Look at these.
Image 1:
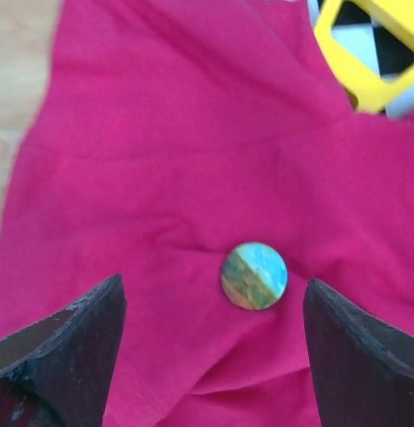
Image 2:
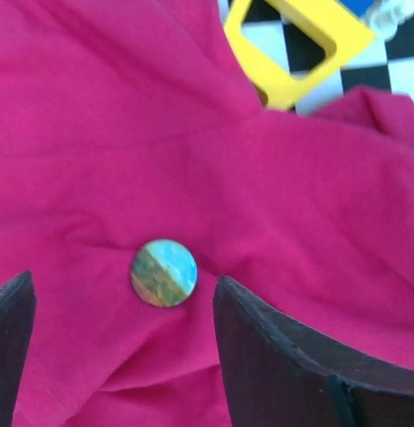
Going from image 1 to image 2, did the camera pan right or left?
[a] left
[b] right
[b] right
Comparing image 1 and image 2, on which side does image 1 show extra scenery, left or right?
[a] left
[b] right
[a] left
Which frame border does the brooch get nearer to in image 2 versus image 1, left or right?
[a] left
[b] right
[a] left
